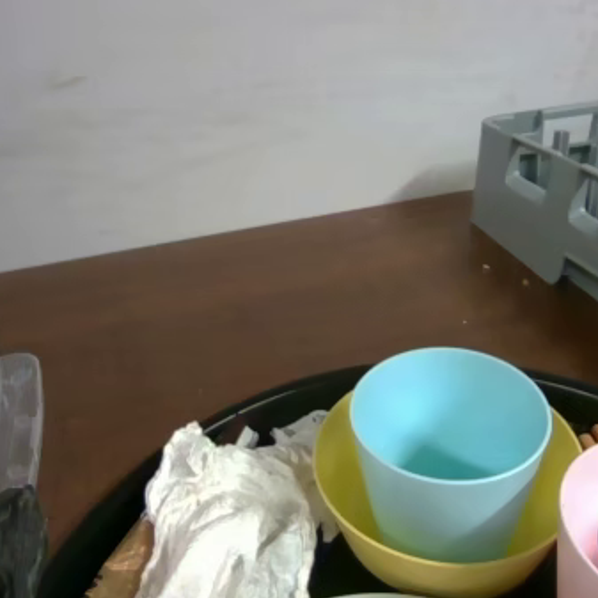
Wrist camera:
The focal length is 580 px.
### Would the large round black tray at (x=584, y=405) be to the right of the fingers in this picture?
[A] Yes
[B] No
[A]

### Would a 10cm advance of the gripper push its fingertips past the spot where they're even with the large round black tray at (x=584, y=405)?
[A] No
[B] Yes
[A]

